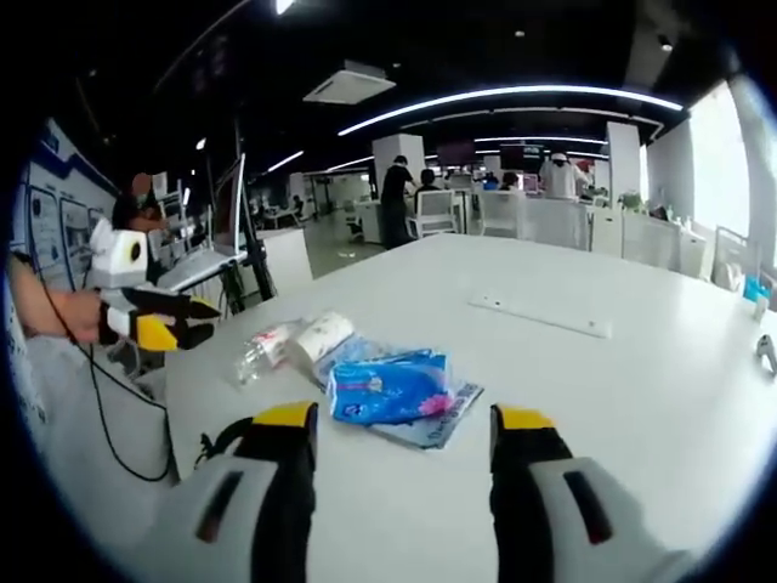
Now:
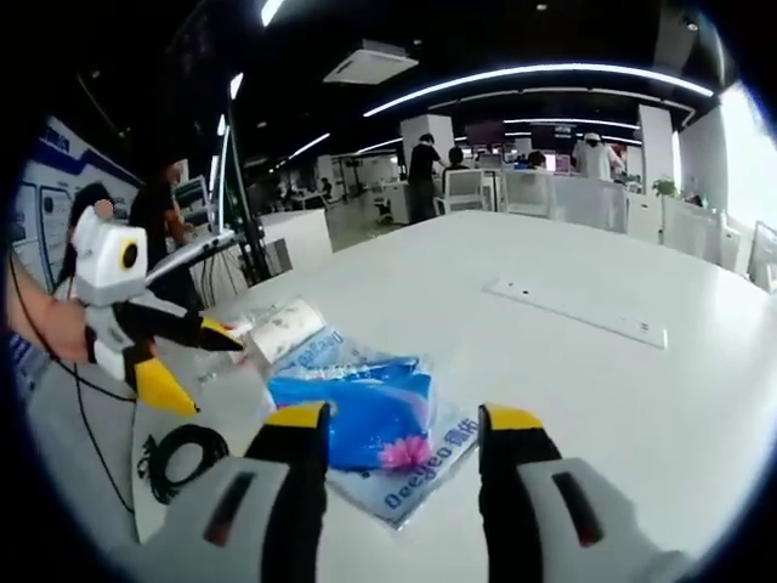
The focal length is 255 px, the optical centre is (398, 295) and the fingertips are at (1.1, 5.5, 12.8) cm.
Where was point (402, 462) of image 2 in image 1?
[434, 410]
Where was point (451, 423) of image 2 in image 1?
[460, 385]
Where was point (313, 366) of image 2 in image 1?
[349, 361]
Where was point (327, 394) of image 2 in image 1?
[374, 373]
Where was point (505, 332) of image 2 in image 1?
[487, 331]
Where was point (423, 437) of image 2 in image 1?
[445, 394]
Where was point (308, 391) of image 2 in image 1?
[361, 373]
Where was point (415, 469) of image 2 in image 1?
[443, 413]
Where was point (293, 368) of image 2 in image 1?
[337, 363]
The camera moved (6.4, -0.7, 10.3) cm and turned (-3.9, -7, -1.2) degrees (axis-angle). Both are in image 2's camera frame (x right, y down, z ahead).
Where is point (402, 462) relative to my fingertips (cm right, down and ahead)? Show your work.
In image 1: (434, 410)
Lens distortion: too large to triangulate
Depth ≈ 14.6 cm
Right of the camera ≈ 0.2 cm
Down from the camera ≈ 11.3 cm
Offset = (right, down, depth) − fingertips = (0.2, 11.3, 14.6) − (1.1, 5.5, 12.8) = (-0.9, 5.8, 1.8) cm
Would the fingertips close on that exact spot? no
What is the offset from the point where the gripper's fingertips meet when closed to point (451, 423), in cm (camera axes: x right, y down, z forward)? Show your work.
In image 1: (460, 385)
Lens distortion: small
Without the rotation = (460, 385) rotated by (3.9, 7, 1.2) degrees = (491, 370)
Parallax in y = 370 − 423 = -53 px
Pixels from centre = 370 − 295 = 75 px
Depth = (focal length × move down − pixels from centre × move ahead) ÷ parallax = (255 × (-0.7) − 75 × 10.3) ÷ (-53) = (-178.5 − 772.5) ÷ (-53) = -951 ÷ (-53) = 17.9 cm
Right of the camera ≈ 4.1 cm
Down from the camera ≈ 10.0 cm
Offset = (right, down, depth) − fingertips = (4.1, 10.0, 17.9) − (1.1, 5.5, 12.8) = (3.0, 4.5, 5.1) cm
Would the fingertips close on that exact spot? no
